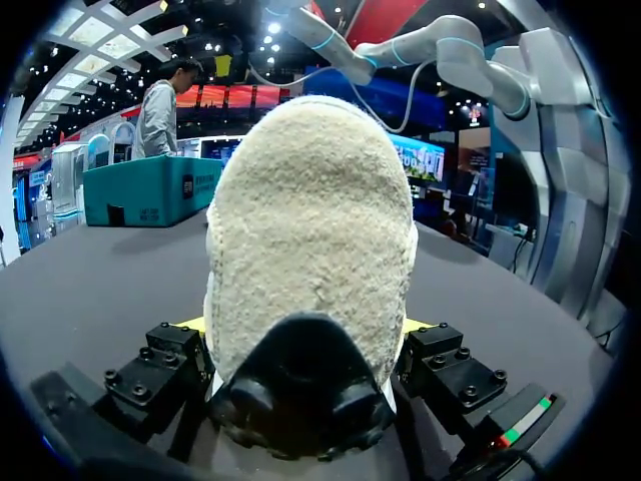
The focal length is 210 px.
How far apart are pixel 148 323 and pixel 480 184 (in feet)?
9.966

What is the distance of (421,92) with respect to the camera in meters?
2.209

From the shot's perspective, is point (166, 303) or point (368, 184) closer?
point (368, 184)

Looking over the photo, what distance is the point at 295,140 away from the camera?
0.057 meters

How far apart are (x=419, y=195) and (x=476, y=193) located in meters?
0.836

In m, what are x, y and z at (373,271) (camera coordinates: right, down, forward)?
(0.017, 0.009, 0.059)

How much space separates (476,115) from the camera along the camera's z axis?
8.819 feet

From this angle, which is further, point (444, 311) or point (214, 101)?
point (214, 101)

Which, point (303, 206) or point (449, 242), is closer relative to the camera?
point (303, 206)

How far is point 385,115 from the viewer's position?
228.9 centimetres

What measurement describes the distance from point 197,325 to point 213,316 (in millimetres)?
28

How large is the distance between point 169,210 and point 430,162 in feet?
9.589

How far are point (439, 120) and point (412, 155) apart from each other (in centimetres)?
90.5

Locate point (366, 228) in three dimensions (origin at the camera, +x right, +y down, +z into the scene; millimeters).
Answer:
(15, -3, 59)

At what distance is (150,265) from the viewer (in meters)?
0.200

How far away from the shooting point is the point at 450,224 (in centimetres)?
309.1

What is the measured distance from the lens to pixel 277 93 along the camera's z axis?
4405mm

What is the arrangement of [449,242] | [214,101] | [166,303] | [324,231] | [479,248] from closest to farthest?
[324,231] < [166,303] < [449,242] < [479,248] < [214,101]

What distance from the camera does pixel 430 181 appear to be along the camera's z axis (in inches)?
100.78

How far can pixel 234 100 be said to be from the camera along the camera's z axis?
426.4 centimetres

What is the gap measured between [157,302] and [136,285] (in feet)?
0.155

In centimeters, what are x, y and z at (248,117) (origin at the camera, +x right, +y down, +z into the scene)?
(-161.8, -303.5, 446.5)

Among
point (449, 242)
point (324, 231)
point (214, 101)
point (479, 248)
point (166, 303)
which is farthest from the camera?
point (214, 101)
